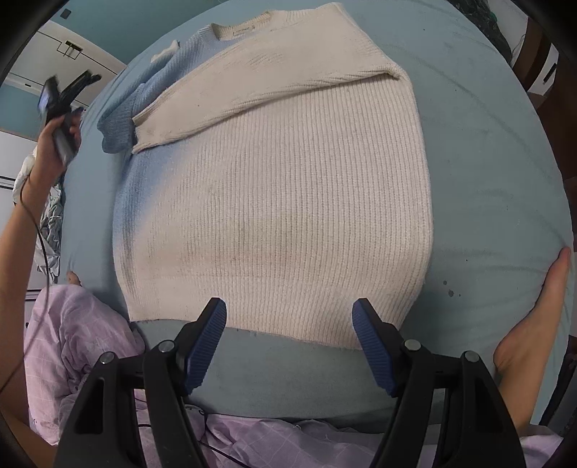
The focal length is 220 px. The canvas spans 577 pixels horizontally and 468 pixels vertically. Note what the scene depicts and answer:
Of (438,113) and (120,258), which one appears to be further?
(120,258)

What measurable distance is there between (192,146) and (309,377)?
0.362 metres

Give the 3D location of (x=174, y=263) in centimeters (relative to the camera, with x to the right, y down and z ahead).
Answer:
(-16.7, 3.0, 28.2)

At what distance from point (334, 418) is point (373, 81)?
0.466m

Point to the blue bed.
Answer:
(486, 143)

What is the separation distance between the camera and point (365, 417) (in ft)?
0.734

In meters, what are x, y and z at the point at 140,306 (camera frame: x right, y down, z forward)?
(-0.259, 0.110, 0.303)

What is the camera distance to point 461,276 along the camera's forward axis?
206 mm

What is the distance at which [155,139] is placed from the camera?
299mm

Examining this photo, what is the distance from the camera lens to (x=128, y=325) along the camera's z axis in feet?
1.088

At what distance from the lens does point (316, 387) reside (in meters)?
0.244

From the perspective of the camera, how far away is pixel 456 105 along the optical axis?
20.6 centimetres

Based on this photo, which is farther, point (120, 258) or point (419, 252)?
point (120, 258)

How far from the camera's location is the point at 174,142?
0.973 ft

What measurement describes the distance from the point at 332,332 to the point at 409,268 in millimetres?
110

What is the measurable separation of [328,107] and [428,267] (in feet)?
0.752

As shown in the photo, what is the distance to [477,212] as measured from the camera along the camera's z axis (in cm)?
20.1

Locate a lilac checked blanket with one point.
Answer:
(83,341)
